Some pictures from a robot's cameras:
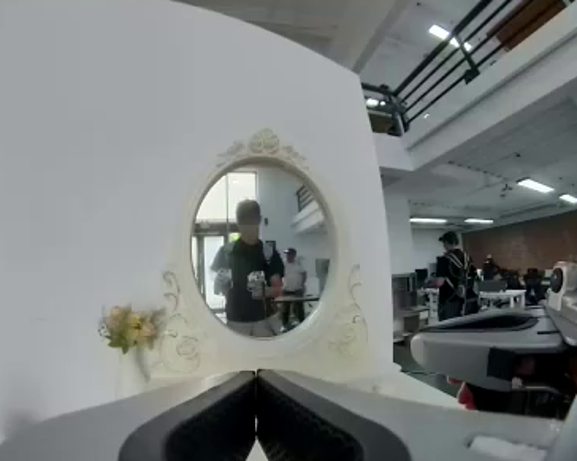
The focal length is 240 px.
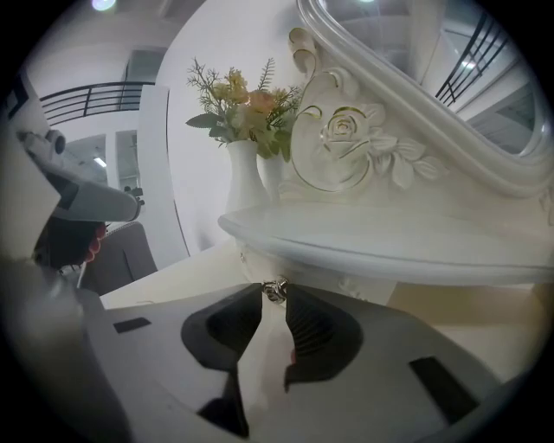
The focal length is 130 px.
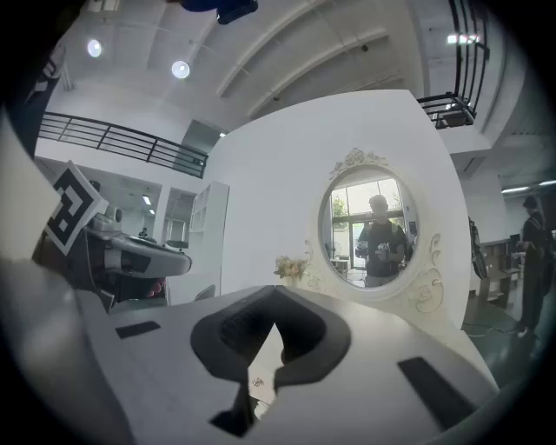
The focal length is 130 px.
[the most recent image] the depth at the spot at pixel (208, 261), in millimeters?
1369 millimetres
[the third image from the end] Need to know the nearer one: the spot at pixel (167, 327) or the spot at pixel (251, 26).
the spot at pixel (167, 327)
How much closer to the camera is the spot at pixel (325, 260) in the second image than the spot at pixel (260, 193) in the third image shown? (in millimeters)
1056 millimetres
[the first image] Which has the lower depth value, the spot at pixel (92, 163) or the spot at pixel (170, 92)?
the spot at pixel (92, 163)
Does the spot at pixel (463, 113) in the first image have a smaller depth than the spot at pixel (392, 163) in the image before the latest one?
no
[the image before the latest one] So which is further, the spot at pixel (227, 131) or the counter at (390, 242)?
the spot at pixel (227, 131)
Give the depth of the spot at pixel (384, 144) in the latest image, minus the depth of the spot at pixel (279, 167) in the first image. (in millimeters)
-295 millimetres
